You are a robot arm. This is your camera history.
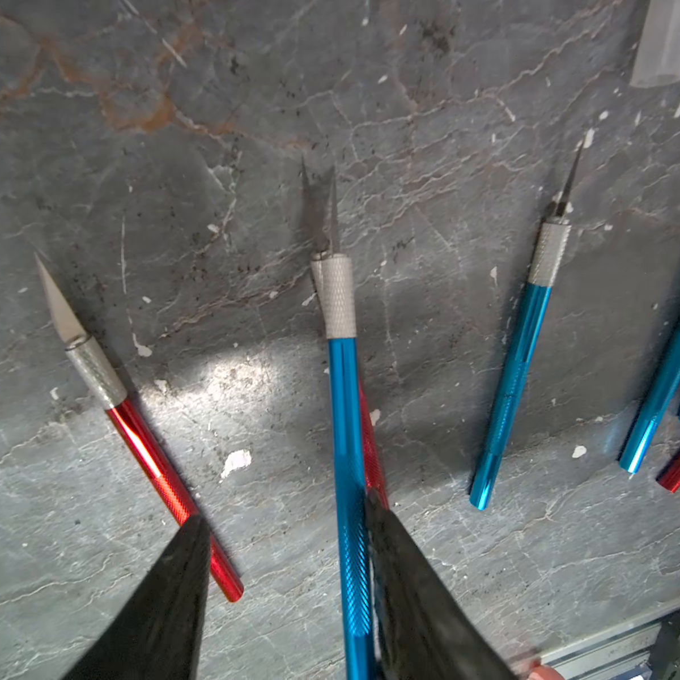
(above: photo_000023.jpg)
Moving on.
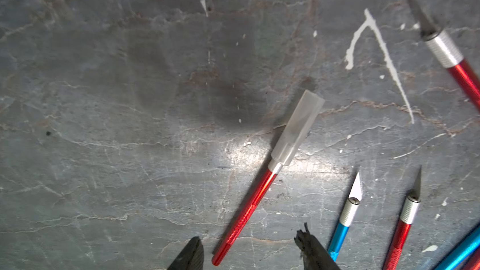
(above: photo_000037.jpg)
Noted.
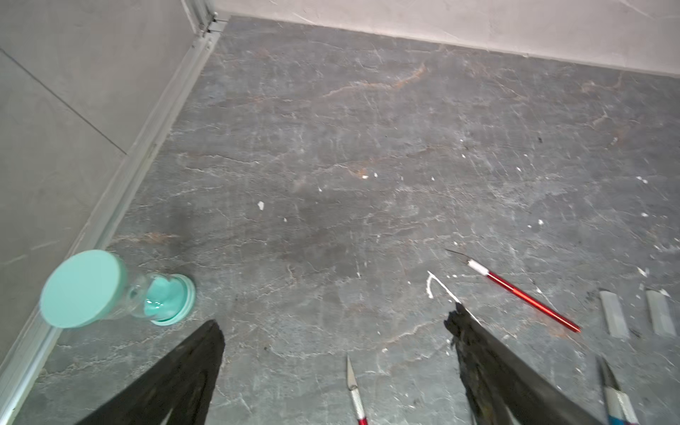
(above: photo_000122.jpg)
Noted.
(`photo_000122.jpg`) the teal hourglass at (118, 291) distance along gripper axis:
5.0 centimeters
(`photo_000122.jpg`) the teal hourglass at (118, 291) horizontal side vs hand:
left
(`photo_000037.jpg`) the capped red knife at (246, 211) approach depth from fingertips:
3.3 centimeters
